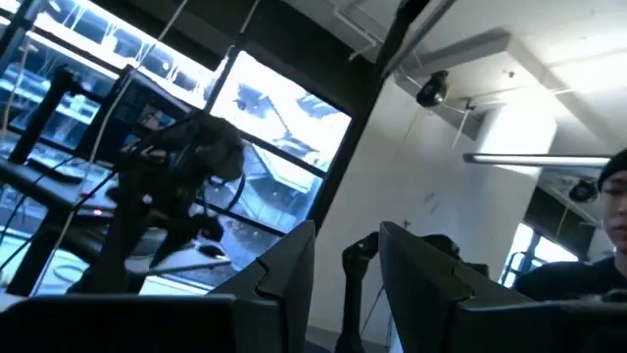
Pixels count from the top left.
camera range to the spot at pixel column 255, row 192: 3.5 metres.
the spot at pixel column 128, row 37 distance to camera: 3.1 metres.
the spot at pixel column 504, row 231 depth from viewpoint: 3.2 metres.
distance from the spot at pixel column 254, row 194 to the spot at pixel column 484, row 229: 2.5 metres.
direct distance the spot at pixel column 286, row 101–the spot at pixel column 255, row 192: 1.1 metres.
